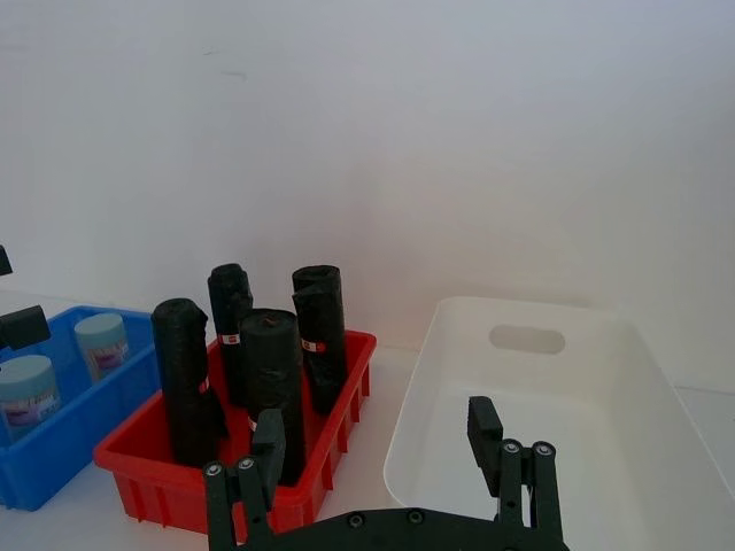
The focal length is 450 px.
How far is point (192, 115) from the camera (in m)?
0.577
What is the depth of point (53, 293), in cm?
76.5
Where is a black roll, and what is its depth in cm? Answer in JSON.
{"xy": [195, 416], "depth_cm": 39.0}
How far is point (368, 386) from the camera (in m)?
0.509
